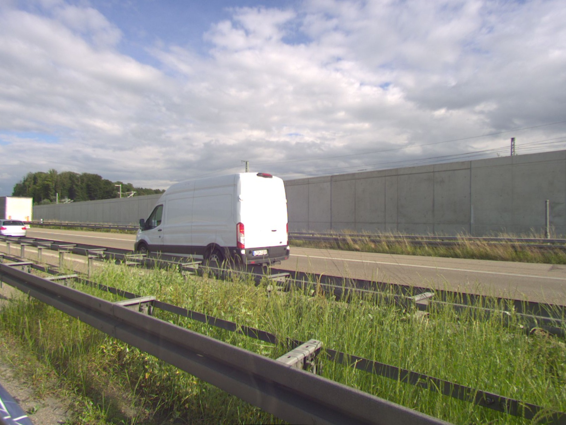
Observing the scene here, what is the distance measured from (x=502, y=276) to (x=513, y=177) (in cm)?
1301

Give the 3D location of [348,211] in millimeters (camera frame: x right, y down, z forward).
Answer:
(1389, -15, 7544)

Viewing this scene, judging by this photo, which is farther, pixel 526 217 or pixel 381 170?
pixel 381 170

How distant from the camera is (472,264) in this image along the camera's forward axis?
44.3ft

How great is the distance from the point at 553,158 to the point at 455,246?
8145 mm

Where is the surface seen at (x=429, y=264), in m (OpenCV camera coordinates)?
(5.35, 1.85, 13.12)

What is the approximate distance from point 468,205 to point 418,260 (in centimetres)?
943

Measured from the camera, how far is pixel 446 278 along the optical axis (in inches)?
375

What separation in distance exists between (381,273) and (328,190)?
4358 mm

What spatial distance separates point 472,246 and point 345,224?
38.5 ft

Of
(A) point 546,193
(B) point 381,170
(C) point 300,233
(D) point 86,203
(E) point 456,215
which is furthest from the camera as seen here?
(D) point 86,203

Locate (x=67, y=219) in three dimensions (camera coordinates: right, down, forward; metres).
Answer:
(-37.36, 1.13, 59.93)

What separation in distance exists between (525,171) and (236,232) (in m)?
19.0

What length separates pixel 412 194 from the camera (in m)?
24.3

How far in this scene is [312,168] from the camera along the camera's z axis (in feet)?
24.6

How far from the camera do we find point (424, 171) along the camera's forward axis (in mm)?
23792

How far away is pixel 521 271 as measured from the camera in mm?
11550

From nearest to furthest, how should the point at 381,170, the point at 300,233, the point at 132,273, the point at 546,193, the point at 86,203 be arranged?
the point at 300,233 → the point at 132,273 → the point at 546,193 → the point at 381,170 → the point at 86,203

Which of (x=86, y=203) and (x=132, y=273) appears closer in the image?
(x=132, y=273)

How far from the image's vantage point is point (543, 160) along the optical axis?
65.0 ft

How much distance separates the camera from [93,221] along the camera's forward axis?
5467 centimetres

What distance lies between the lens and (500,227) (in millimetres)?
21023

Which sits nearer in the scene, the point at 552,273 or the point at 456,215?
the point at 552,273
